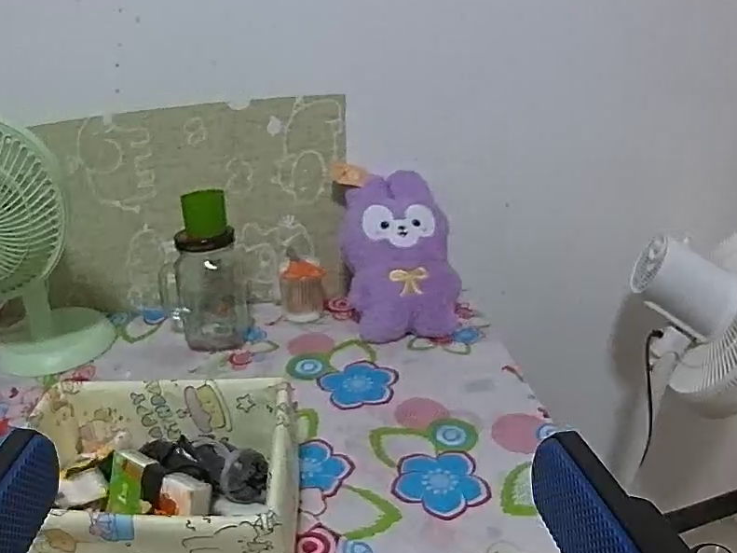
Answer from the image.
To push the white fan out of the shot without it ever being centred, should the camera turn right or left?
Left

Could the gripper sweep through the whole right half of the photo and hit the white fan?
Yes

